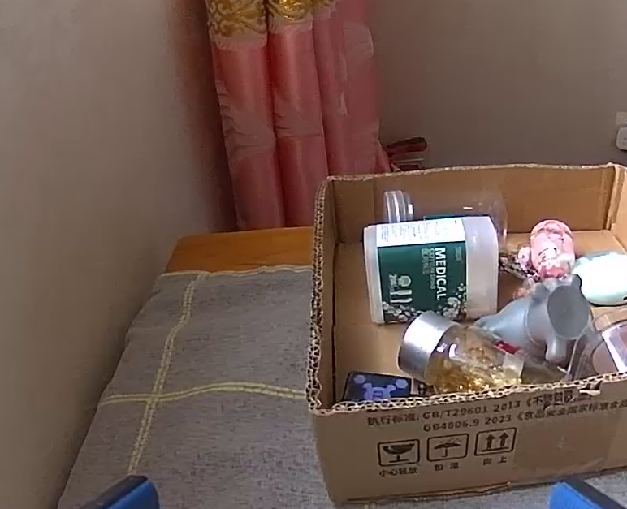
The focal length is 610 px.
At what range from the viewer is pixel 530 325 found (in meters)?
0.31

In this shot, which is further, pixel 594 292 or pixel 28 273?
pixel 594 292

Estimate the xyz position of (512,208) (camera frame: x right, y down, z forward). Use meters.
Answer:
(0.162, -0.041, 0.479)

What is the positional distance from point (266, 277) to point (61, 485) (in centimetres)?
22.7

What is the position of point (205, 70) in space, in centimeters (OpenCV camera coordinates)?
(-14.0, -24.1, 75.6)

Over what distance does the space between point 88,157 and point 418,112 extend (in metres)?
1.07

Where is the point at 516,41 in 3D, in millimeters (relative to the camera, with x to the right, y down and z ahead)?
(452, -502, 1285)

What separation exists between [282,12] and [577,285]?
0.48 metres

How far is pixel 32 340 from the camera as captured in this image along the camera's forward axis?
343 mm

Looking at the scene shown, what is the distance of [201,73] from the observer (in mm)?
745

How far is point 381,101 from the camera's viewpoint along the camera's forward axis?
4.555ft

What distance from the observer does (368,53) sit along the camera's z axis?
1067 millimetres

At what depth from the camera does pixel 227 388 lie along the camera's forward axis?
0.38 meters

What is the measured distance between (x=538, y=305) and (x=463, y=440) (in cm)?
8.6

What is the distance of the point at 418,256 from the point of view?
36.8cm

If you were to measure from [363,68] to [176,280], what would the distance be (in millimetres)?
684

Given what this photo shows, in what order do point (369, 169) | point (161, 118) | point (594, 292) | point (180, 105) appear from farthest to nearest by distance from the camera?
point (369, 169) > point (180, 105) > point (161, 118) > point (594, 292)

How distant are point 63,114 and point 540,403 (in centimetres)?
36.0

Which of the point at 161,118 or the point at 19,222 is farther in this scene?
the point at 161,118

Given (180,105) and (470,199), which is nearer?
(470,199)

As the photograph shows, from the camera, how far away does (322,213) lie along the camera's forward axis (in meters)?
0.42

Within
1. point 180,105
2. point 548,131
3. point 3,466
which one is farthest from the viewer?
point 548,131

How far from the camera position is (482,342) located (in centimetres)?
32.3
